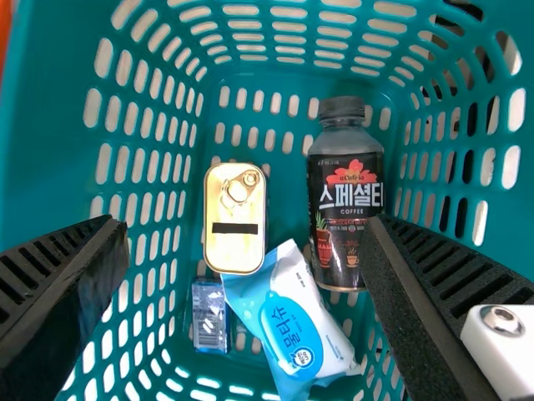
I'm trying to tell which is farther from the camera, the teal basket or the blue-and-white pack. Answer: the blue-and-white pack
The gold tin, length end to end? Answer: about 100 mm
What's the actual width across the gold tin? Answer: about 56 mm
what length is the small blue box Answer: about 78 mm
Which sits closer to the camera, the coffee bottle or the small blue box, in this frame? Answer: the coffee bottle
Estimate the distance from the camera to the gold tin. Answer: about 293 mm
